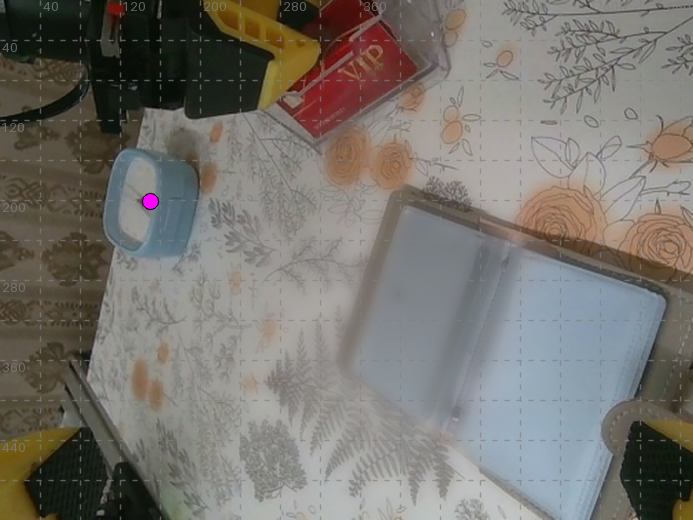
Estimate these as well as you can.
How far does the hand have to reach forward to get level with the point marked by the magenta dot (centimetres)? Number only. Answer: 36.0
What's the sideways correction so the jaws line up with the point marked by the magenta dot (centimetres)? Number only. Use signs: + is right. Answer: -17.5
